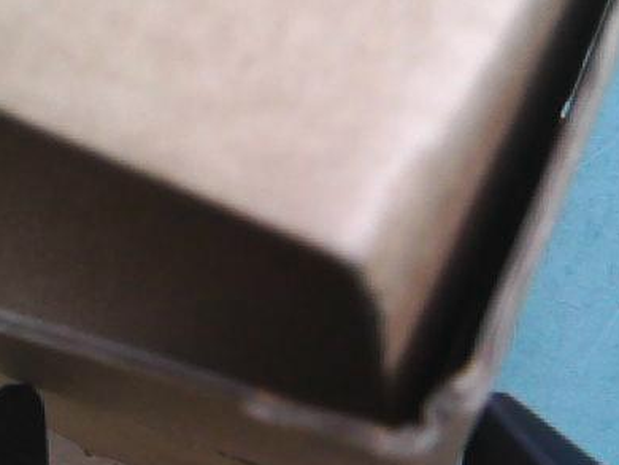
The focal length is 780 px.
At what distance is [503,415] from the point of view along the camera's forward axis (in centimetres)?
11.2

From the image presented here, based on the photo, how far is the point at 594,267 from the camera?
248mm

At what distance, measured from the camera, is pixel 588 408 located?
0.755 ft

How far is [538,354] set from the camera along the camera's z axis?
0.237 metres

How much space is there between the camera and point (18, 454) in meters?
0.105

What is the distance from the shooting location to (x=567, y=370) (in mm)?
235

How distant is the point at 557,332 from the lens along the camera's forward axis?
0.788ft

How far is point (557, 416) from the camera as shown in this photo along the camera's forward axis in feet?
0.754
